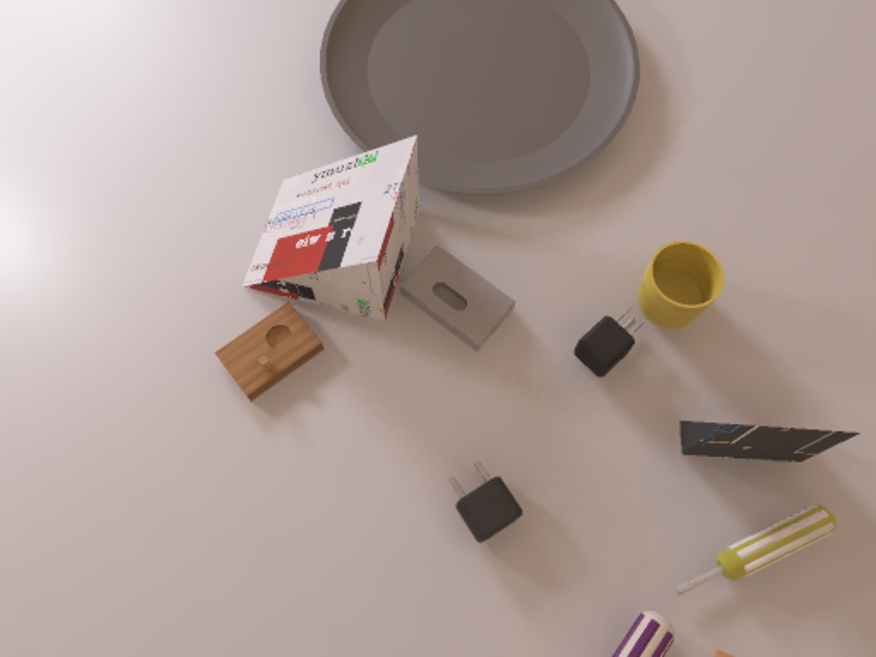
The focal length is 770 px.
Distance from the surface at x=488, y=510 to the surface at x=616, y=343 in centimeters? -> about 14 cm
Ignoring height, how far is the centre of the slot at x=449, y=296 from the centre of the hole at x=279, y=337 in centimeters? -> about 12 cm
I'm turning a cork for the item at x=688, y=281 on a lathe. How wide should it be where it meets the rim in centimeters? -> about 5 cm
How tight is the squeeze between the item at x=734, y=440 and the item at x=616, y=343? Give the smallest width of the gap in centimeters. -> about 6 cm
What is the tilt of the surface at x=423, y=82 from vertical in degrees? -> about 90 degrees
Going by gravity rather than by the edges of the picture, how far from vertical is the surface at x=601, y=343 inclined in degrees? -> about 89 degrees
